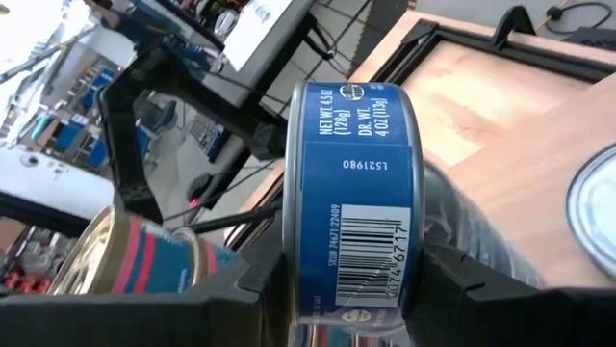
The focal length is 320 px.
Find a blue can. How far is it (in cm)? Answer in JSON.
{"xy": [351, 193], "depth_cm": 7.9}
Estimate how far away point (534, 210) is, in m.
0.243
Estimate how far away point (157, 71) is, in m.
0.474
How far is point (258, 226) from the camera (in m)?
0.771
